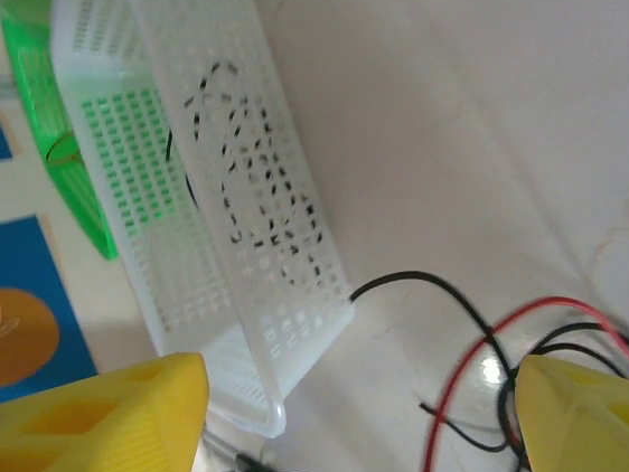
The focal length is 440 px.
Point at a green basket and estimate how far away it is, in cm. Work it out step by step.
Position in the image: (26, 38)
Edges: (21, 20), (87, 236)
Size in the image = sqrt((87 - 21)**2 + (236 - 20)**2) = 226 px
Actual size ~ 31.2 cm
Distance from the camera = focal length * actual size / size in the image = 440 * 31.2 / 226 = 60.7 cm
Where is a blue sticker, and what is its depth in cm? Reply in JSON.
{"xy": [43, 348], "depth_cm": 76.7}
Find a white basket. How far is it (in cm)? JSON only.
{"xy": [160, 48], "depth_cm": 23.5}
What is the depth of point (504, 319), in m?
0.244
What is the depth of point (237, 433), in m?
0.708
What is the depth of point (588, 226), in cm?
19.5
